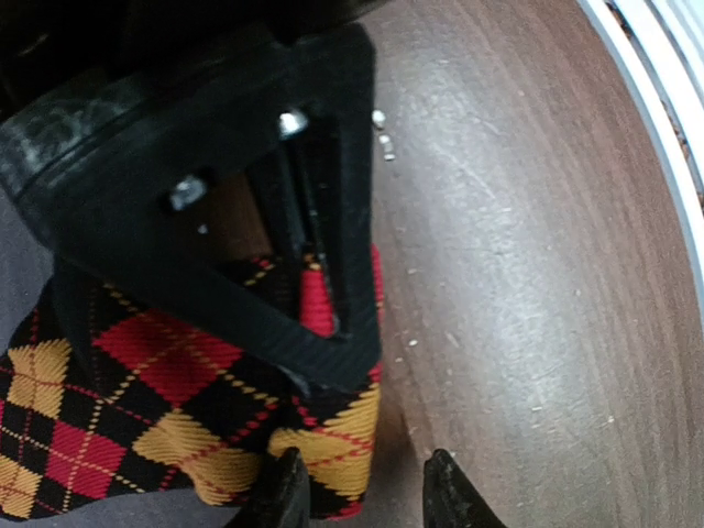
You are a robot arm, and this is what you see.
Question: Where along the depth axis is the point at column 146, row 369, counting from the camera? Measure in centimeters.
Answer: 9.6

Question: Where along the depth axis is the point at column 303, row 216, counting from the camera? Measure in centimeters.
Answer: 8.5

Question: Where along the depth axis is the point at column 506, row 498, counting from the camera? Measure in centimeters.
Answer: 10.7

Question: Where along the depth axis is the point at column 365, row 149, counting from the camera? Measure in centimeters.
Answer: 7.0

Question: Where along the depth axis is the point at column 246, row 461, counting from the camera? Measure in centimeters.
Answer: 9.3

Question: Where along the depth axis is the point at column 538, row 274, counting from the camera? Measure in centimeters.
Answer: 10.7

